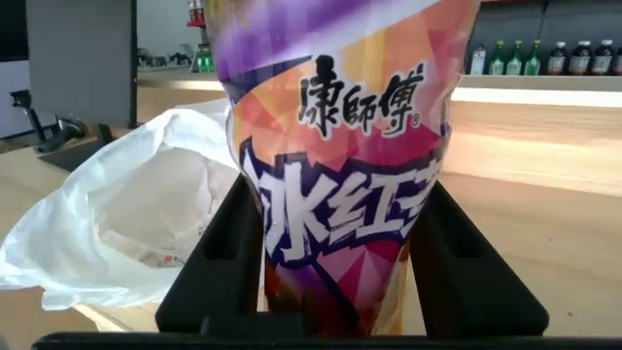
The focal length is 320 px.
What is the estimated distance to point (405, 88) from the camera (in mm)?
62

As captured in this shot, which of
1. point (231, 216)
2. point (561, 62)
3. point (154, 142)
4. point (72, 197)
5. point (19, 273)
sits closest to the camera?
point (231, 216)

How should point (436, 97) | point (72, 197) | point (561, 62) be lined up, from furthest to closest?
point (561, 62) > point (72, 197) > point (436, 97)

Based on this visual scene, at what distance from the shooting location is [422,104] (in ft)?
0.21

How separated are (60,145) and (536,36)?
2205 millimetres

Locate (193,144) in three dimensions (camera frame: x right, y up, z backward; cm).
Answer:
(-17.6, 4.4, -48.1)

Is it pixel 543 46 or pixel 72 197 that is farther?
pixel 543 46

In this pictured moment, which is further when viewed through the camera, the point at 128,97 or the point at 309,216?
the point at 128,97

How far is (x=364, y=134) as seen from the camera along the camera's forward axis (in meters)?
0.06

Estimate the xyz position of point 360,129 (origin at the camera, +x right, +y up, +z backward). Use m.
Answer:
(0.010, 0.009, -0.064)

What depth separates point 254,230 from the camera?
0.293ft

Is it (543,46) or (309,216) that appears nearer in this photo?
(309,216)

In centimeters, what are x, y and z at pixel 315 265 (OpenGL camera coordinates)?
(0.1, -2.3, -8.0)

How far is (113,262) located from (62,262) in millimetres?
42

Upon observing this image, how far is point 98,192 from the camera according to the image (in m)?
0.41

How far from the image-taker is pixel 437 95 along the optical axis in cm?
6.5

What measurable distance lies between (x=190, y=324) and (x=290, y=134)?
43mm

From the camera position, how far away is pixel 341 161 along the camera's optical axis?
6.6cm

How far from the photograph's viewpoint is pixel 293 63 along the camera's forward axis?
0.06 metres

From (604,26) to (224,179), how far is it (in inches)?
80.64

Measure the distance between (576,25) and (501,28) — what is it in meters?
0.33

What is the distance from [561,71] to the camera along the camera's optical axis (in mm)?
1573

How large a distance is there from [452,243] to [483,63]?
2.02 metres
